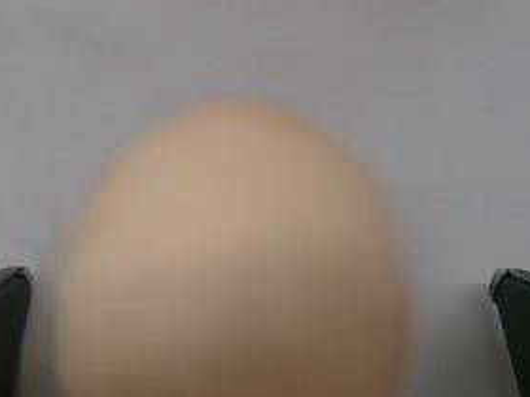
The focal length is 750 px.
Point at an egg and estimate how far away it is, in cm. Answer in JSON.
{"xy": [231, 320], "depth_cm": 7.7}
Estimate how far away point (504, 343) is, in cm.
10.1
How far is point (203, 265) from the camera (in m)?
0.079
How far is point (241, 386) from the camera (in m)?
0.076
